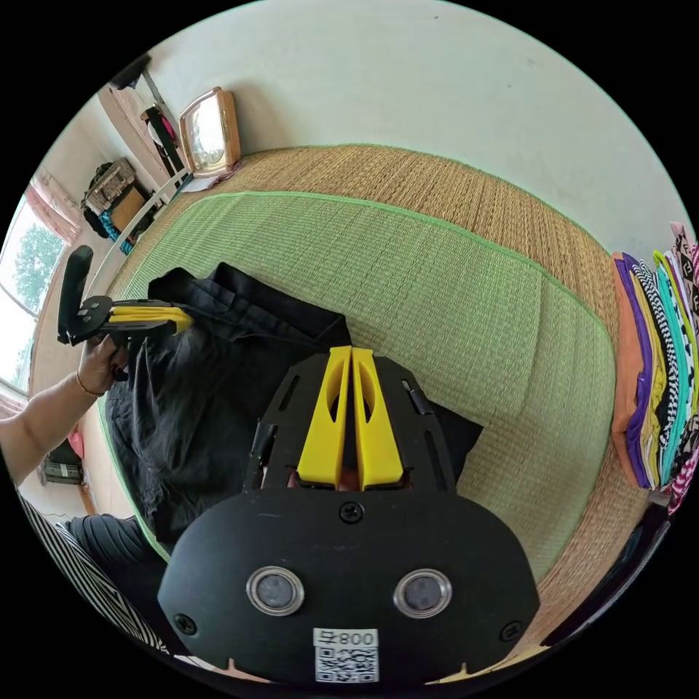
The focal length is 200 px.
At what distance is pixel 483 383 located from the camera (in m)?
0.225

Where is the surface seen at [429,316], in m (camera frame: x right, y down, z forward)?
(0.114, -0.055, 0.262)

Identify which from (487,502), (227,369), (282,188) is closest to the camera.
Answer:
(487,502)

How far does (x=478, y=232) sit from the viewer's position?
287 mm

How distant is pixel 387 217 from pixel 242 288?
0.290 meters

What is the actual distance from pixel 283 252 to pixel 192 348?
0.237 m

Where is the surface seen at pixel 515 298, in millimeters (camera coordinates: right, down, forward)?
(261, -90, 242)

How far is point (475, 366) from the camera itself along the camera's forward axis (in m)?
0.232

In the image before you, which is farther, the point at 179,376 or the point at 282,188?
the point at 282,188

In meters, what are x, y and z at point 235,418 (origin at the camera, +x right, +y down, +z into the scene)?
(-0.148, 0.082, 0.243)

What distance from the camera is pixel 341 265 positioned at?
1.014ft

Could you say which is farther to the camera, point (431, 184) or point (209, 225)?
point (209, 225)

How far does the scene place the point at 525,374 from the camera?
213 mm

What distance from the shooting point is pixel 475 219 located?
29.4 centimetres

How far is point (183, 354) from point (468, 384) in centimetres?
44.2

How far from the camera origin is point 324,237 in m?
0.333

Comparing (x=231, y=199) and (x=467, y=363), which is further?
(x=231, y=199)

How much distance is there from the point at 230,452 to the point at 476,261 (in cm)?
46.9

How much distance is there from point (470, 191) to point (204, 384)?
64.6 centimetres

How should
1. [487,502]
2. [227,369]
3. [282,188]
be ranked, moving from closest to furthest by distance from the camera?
[487,502] → [227,369] → [282,188]

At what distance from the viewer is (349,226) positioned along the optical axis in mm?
329

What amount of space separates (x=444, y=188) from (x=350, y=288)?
1.114 ft

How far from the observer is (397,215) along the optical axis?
319 millimetres
